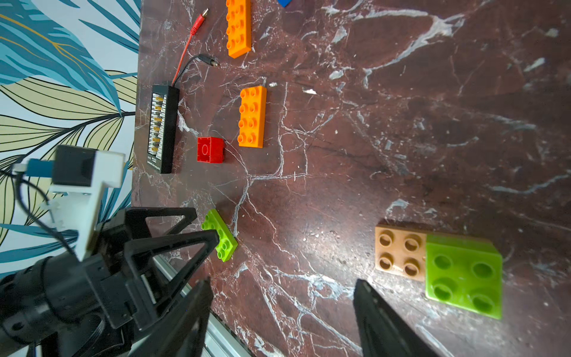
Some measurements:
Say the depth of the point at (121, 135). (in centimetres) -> Approx. 51.4 centimetres
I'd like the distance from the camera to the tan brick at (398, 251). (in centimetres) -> Approx. 14.5 centimetres
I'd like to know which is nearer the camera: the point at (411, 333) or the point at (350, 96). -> The point at (411, 333)
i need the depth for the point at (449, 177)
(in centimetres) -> Approx. 13.6 centimetres
